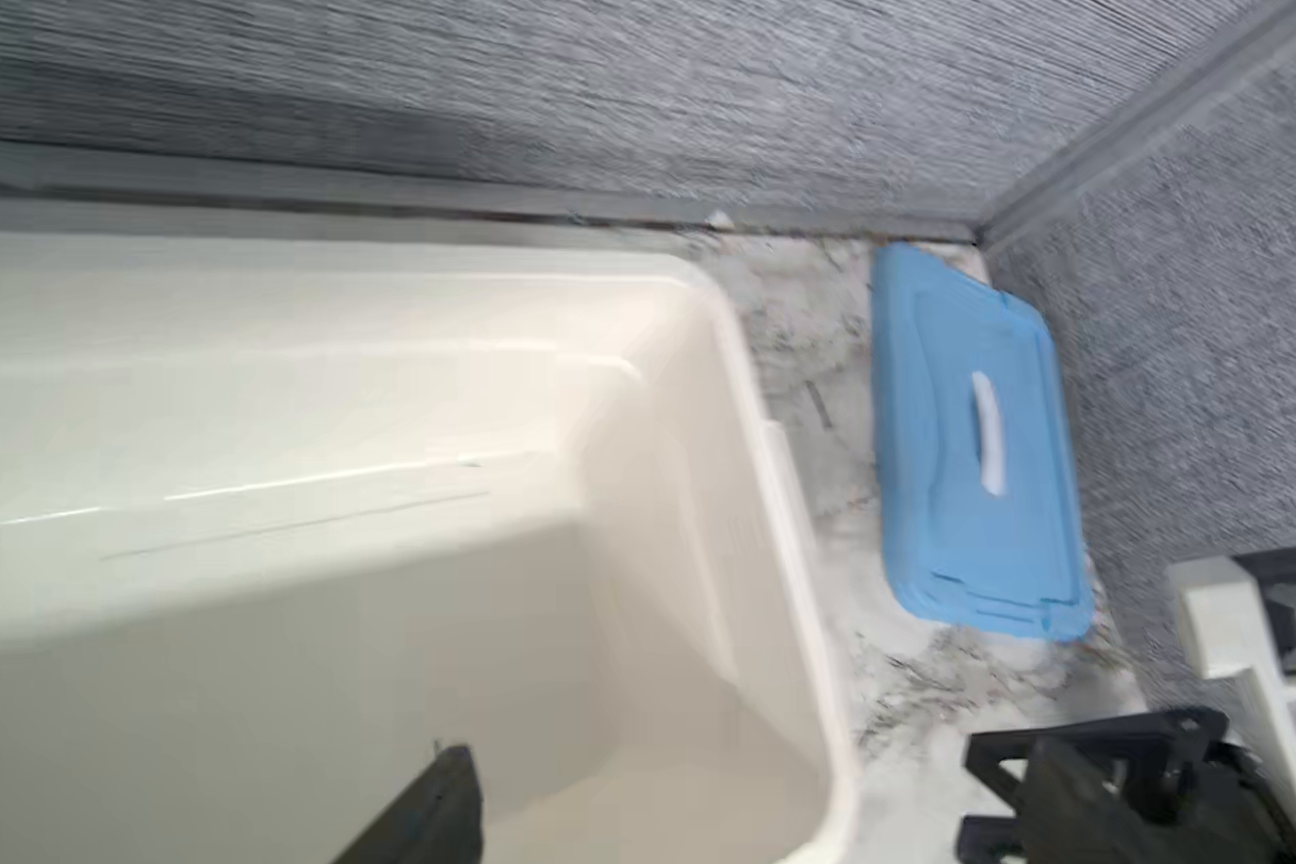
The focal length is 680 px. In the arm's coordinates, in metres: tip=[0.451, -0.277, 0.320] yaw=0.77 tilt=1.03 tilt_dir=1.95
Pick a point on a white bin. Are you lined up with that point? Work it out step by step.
White bin: at (199, 523)
Going straight down, the gripper lands at: (397, 762)
Gap right in the image: about -0.103 m
Gap up in the image: about 0.096 m
Image right, in the arm's axes = (cos(yaw), sin(yaw)) = (cos(0.77), sin(0.77)) = (0.718, 0.696)
Image up, in the arm's axes = (-sin(yaw), cos(yaw)) = (-0.696, 0.718)
Move = gap right * image right + gap up * image up = -0.103 * (0.718, 0.696) + 0.096 * (-0.696, 0.718) = (-0.141, -0.003) m
Target = tip + move = (0.451, -0.277) + (-0.141, -0.003) = (0.310, -0.280) m
Distance to move = sqrt((-0.141)^2 + (-0.003)^2) = 0.141 m
Lined up (within 0.02 m)? 0.141 >= 0.02, so no
